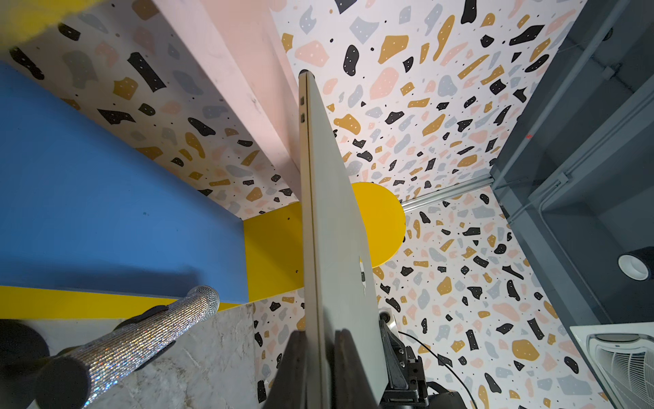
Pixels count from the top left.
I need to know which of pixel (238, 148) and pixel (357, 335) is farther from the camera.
Pixel (238, 148)
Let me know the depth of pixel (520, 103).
55.6 centimeters
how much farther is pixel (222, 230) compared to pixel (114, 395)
14.7 centimeters
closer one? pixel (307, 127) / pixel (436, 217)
Pixel (307, 127)
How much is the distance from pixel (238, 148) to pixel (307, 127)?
41.9 centimeters
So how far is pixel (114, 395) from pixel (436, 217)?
90.8 centimeters
